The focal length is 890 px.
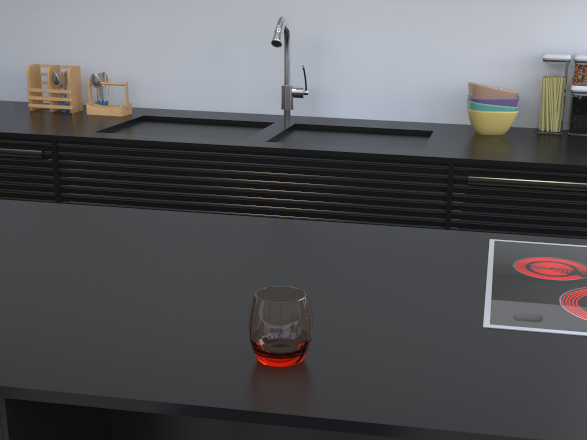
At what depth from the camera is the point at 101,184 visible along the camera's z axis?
3.33m

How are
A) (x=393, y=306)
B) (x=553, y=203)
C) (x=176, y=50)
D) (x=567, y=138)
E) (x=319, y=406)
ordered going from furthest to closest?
1. (x=176, y=50)
2. (x=567, y=138)
3. (x=553, y=203)
4. (x=393, y=306)
5. (x=319, y=406)

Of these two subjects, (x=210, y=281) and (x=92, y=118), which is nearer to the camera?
(x=210, y=281)

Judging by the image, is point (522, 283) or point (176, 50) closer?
point (522, 283)

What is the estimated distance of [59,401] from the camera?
4.07 ft

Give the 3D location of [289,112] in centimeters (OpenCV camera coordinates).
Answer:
(-1, -44, 370)

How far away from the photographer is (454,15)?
3.66 metres

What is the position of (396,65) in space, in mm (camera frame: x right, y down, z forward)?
(437, -651, 3769)

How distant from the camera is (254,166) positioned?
3168 mm

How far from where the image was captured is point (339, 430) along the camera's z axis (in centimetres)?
115

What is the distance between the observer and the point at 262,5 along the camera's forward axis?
3.84 metres

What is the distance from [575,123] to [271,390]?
8.58 feet

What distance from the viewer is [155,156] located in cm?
325

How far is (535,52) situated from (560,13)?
179mm

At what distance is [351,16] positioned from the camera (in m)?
3.76

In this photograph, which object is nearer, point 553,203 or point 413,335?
point 413,335

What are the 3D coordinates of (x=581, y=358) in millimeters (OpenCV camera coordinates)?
(449, 215, 1344)

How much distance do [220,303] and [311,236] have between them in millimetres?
480

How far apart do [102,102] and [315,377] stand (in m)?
2.84

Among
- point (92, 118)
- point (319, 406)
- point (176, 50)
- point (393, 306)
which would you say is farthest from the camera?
point (176, 50)

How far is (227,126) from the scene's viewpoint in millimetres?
3700

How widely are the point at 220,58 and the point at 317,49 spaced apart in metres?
0.43

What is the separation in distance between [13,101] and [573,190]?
2.58 m
